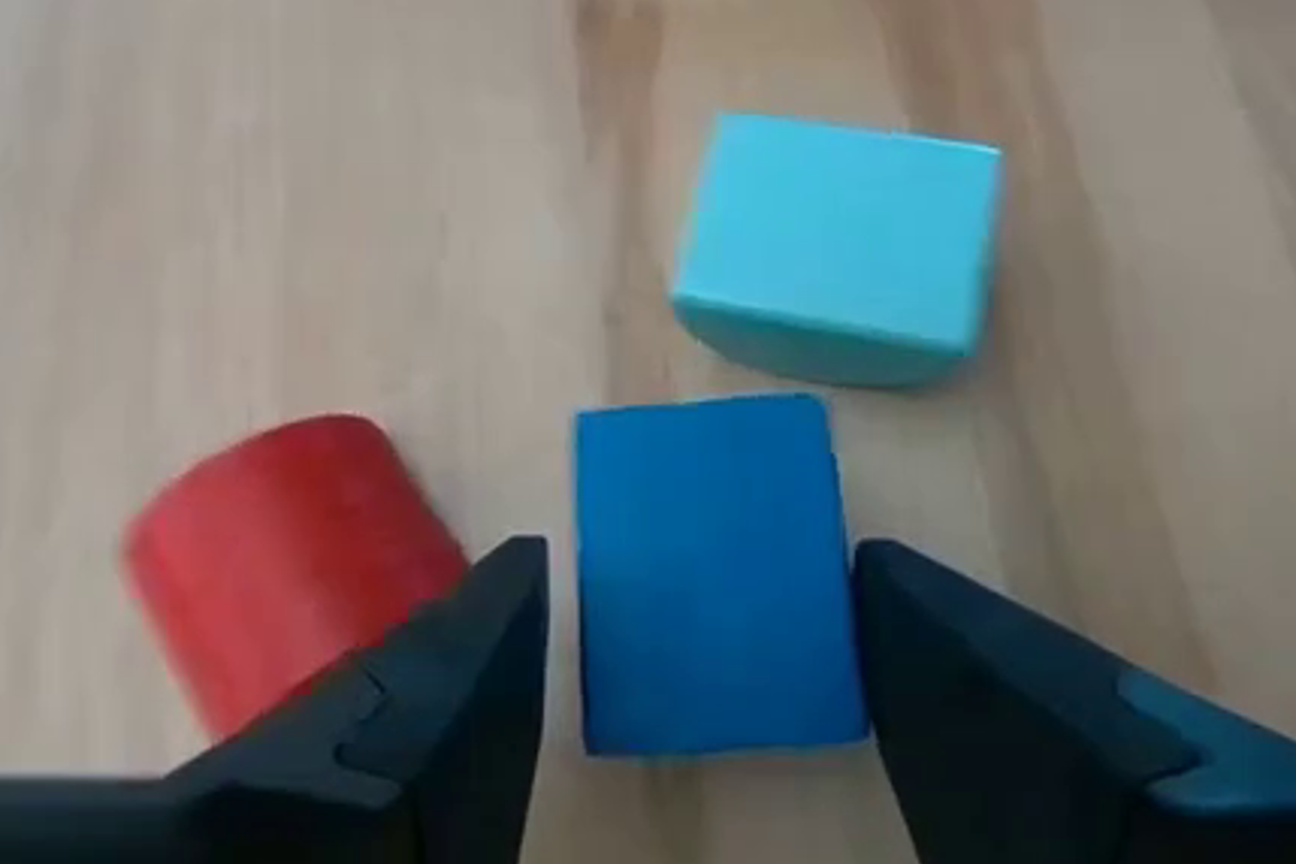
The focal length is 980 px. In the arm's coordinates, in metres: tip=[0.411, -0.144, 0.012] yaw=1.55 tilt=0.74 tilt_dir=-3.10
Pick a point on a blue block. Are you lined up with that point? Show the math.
Blue block: pixel (714, 575)
Spot straight below the gripper: (700, 598)
Error right in the image ≈ 0.002 m
Error up in the image ≈ 0.002 m
Image right, in the arm's axes = (cos(yaw), sin(yaw)) = (cos(1.55), sin(1.55)) = (0.021, 1.000)
Image up, in the arm's axes = (-sin(yaw), cos(yaw)) = (-1.000, 0.021)
Move = error right · image right + error up · image up = 0.002 · (0.021, 1.000) + 0.002 · (-1.000, 0.021) = (-0.002, 0.002) m
New position = tip + move = (0.411, -0.144) + (-0.002, 0.002) = (0.409, -0.142) m
Length of the move = √((-0.002)² + 0.002²) = 0.003 m
Lined up (within 0.02 m)? 0.003 < 0.02, so yes
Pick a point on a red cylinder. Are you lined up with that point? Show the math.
Red cylinder: pixel (282, 560)
Spot straight below the gripper: (700, 598)
Error right in the image ≈ -0.047 m
Error up in the image ≈ 0.005 m
Image right, in the arm's axes = (cos(yaw), sin(yaw)) = (cos(1.55), sin(1.55)) = (0.021, 1.000)
Image up, in the arm's axes = (-sin(yaw), cos(yaw)) = (-1.000, 0.021)
Move = error right · image right + error up · image up = -0.047 · (0.021, 1.000) + 0.005 · (-1.000, 0.021) = (-0.006, -0.047) m
New position = tip + move = (0.411, -0.144) + (-0.006, -0.047) = (0.405, -0.191) m
Length of the move = √((-0.006)² + (-0.047)²) = 0.047 m
Lined up (within 0.02 m)? 0.047 ≥ 0.02, so no
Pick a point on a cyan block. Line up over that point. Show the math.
Cyan block: pixel (835, 243)
Spot straight below the gripper: (700, 598)
Error right in the image ≈ 0.018 m
Error up in the image ≈ 0.042 m
Image right, in the arm's axes = (cos(yaw), sin(yaw)) = (cos(1.55), sin(1.55)) = (0.021, 1.000)
Image up, in the arm's axes = (-sin(yaw), cos(yaw)) = (-1.000, 0.021)
Move = error right · image right + error up · image up = 0.018 · (0.021, 1.000) + 0.042 · (-1.000, 0.021) = (-0.042, 0.019) m
New position = tip + move = (0.411, -0.144) + (-0.042, 0.019) = (0.369, -0.125) m
Length of the move = √((-0.042)² + 0.019²) = 0.046 m
Lined up to begin with (within 0.02 m)? 0.046 ≥ 0.02, so no
